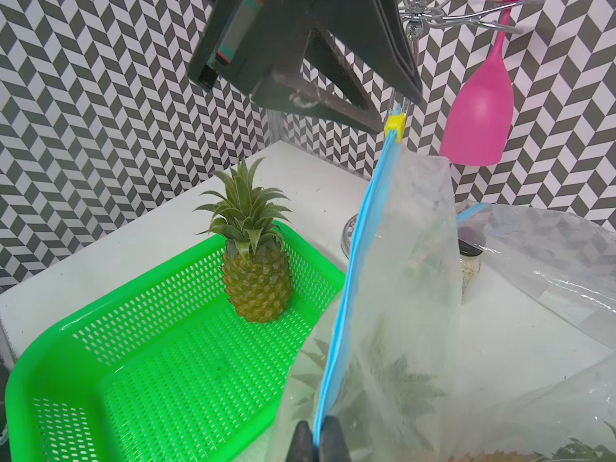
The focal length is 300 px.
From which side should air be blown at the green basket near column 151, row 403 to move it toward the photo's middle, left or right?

left

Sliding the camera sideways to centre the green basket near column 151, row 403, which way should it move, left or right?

left

